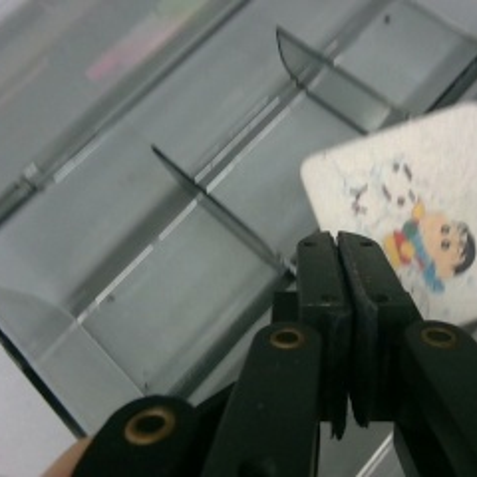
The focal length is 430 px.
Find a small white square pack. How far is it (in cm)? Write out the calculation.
Location: (422, 185)
Opposite edges: (400, 125), (474, 318)
Span in the image = √((474 − 400)² + (318 − 125)²) = 207 px
Actual span ≈ 5.8 cm
Distance = focal length × actual span / span in the image = 430 × 5.8 / 207 = 12.0 cm
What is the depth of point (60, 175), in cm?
16.7
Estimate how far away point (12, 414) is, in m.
0.142
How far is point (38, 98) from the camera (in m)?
0.182
